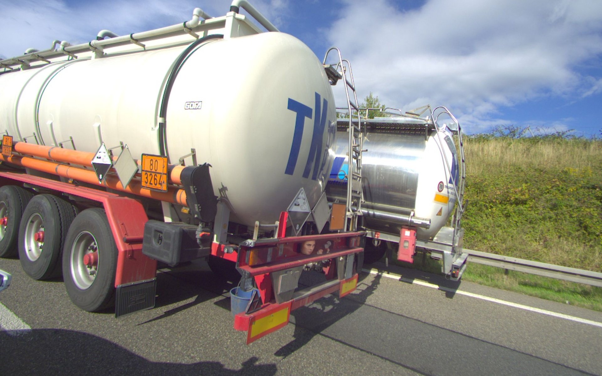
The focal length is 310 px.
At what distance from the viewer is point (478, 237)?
11.2 meters

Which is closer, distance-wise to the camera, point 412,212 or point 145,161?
point 145,161

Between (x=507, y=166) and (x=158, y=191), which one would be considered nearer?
(x=158, y=191)

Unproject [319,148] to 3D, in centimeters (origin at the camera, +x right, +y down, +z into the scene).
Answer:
(18, -48, 321)

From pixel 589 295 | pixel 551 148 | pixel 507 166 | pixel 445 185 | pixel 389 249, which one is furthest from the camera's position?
pixel 551 148

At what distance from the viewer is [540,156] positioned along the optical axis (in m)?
16.7

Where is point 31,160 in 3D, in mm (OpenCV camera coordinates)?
(-3921, -501, 4485)

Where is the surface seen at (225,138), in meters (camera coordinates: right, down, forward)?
(-0.65, -0.47, 2.62)

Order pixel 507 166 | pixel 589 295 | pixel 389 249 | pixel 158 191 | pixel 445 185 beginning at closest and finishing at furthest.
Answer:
1. pixel 158 191
2. pixel 445 185
3. pixel 389 249
4. pixel 589 295
5. pixel 507 166

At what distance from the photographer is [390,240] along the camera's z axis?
6.23 meters

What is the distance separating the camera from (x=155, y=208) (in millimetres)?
4327

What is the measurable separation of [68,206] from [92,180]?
0.78 meters

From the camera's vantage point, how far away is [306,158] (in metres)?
3.07

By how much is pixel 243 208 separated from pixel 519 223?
39.8 feet

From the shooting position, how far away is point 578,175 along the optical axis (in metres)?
12.5

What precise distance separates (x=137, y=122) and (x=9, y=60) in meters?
5.64

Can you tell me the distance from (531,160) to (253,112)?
1858 centimetres

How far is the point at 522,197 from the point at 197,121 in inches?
509

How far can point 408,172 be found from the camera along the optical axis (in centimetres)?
570

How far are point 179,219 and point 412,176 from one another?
13.5 feet

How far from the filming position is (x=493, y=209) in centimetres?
1203

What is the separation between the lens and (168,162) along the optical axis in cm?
284

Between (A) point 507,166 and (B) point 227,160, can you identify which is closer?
(B) point 227,160
